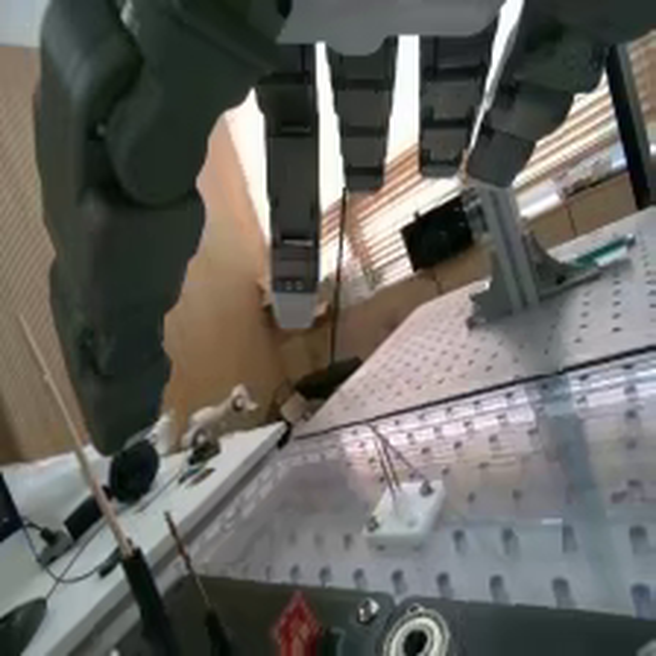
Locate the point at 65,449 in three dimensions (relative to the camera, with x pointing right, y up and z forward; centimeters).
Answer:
(-147.3, -51.1, 220.1)

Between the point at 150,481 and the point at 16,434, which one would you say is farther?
the point at 16,434

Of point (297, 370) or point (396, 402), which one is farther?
point (297, 370)

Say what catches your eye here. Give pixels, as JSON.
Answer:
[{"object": "metal ring", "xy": [393, 642]}]

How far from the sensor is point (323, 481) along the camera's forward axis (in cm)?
33.9

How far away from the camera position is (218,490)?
0.71 meters

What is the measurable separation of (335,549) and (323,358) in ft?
10.42

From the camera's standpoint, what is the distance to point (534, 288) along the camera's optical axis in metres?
0.44

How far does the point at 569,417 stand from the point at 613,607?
4.60 inches

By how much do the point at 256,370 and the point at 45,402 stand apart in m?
1.57

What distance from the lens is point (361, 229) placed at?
313.3cm

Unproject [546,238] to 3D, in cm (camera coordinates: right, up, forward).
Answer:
(129.1, 40.2, 240.9)

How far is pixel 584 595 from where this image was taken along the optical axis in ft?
0.47

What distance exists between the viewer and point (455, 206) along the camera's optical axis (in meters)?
2.42

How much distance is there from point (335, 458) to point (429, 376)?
126 mm

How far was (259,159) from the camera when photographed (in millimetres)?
3652

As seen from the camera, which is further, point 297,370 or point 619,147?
point 297,370

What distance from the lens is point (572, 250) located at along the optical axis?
0.56 metres
